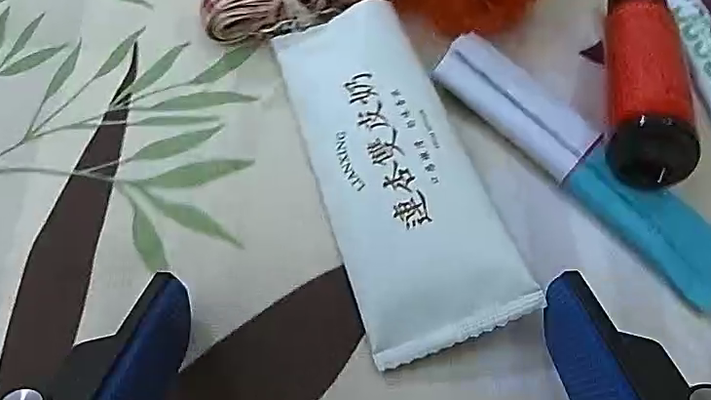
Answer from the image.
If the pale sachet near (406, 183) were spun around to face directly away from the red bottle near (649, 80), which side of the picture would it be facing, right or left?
left
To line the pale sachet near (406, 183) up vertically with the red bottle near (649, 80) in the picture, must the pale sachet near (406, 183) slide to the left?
no
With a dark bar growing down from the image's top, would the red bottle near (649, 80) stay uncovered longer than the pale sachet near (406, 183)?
no
